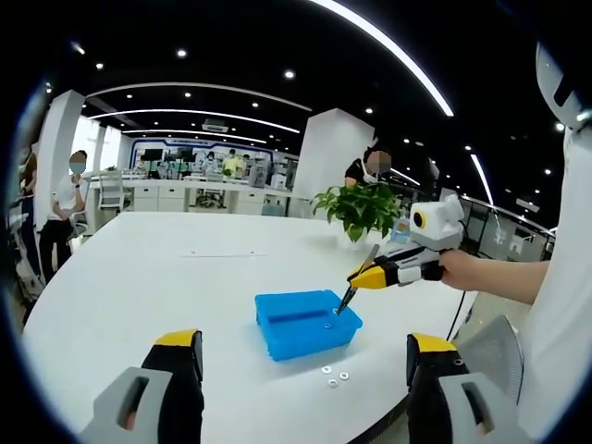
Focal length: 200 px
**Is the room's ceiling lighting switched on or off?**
On

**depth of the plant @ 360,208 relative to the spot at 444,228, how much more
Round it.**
20 inches

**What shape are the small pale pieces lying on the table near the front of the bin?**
Small rings

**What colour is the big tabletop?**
The tabletop is white.

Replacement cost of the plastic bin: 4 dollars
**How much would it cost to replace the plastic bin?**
Replacing the plastic bin would cost 4 dollars.

